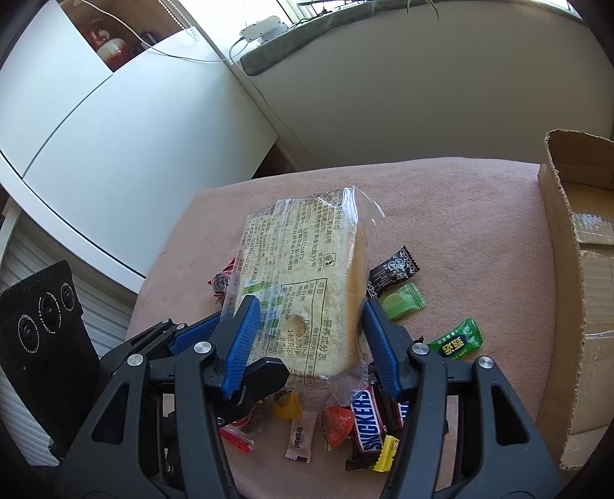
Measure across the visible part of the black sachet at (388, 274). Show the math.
Physical size ≈ 2.3 cm
Edges: (381, 263), (396, 285)
Size in the image = √((396 − 381)² + (285 − 263)²) = 27 px
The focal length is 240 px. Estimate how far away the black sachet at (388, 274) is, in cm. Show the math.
Depth = focal length × physical size / size in the image = 240 × 2.3 / 27 = 20.4 cm
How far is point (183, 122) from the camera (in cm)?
48.4
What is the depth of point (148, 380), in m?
0.057
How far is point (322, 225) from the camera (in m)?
0.122
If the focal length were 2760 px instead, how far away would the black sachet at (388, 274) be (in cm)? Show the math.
Depth = focal length × physical size / size in the image = 2760 × 2.3 / 27 = 235.1 cm
